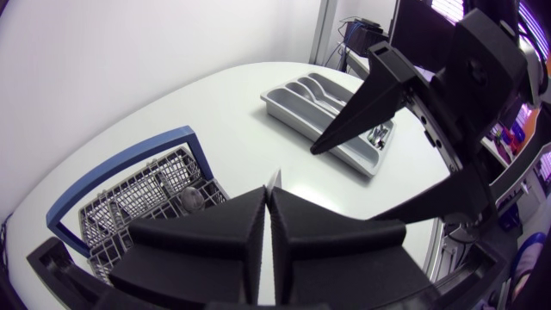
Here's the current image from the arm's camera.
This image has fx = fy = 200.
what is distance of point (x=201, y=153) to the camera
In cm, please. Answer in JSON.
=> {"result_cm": 21.2}
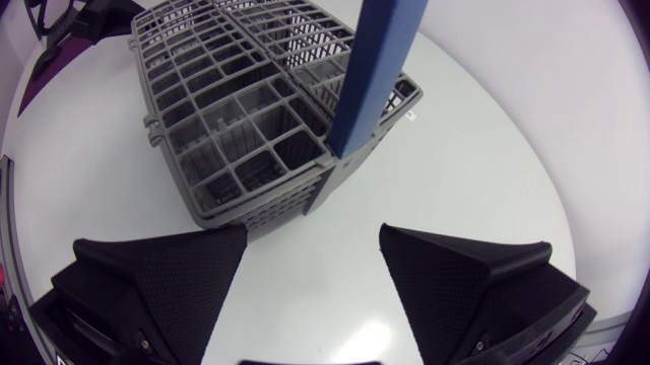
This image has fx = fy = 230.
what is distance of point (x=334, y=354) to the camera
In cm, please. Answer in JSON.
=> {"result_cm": 15.8}
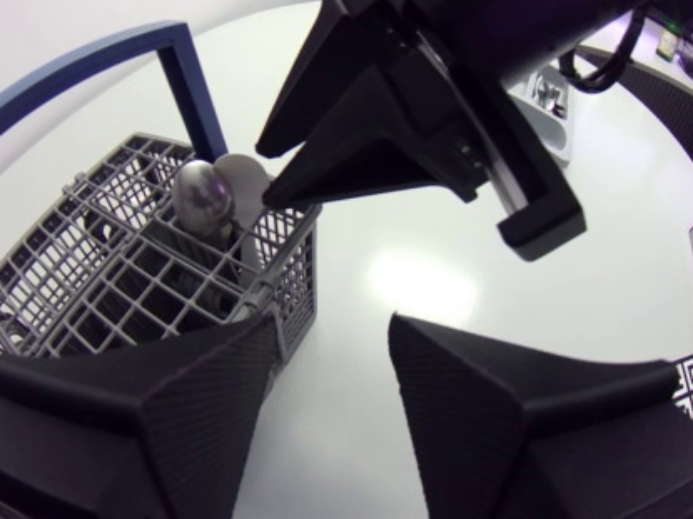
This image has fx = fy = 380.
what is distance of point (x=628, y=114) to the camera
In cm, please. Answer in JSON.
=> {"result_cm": 51.6}
